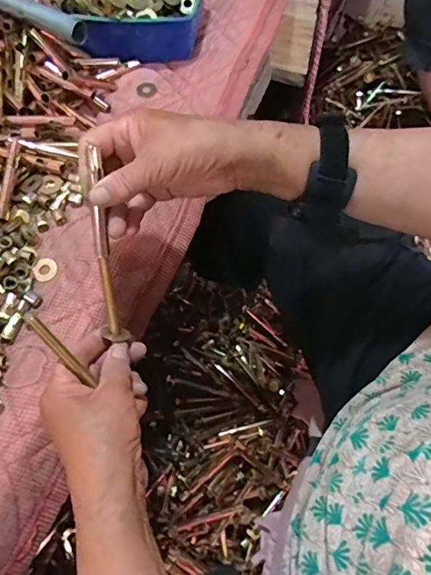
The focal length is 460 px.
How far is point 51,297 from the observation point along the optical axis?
0.433m

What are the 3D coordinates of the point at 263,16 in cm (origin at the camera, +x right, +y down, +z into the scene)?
(6.8, -37.8, 64.0)

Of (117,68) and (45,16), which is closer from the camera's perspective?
(45,16)

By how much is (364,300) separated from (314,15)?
19.92 inches

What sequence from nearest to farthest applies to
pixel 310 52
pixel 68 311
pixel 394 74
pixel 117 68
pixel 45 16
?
1. pixel 68 311
2. pixel 45 16
3. pixel 117 68
4. pixel 310 52
5. pixel 394 74

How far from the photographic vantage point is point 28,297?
42.4 centimetres

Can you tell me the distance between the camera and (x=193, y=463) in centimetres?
64.8

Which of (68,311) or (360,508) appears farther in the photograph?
(68,311)

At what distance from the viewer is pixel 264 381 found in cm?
73.3

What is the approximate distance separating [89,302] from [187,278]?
53.5cm

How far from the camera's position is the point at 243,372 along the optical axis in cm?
72.5

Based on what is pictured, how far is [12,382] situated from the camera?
0.394 metres

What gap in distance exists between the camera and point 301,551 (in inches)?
14.19

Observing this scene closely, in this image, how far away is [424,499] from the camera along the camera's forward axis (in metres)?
0.279

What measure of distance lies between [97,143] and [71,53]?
0.997 ft

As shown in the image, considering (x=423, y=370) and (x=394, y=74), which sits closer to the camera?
(x=423, y=370)

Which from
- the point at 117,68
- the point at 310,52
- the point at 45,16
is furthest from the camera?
the point at 310,52

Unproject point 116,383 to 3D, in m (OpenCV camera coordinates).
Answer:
(-0.071, 0.069, 0.328)

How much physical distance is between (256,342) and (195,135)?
525 mm

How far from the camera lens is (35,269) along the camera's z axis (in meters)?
0.446

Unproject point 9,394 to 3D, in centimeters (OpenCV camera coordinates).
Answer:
(-17.5, 9.1, 38.9)

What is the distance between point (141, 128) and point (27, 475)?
0.289 meters

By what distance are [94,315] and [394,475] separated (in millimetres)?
282
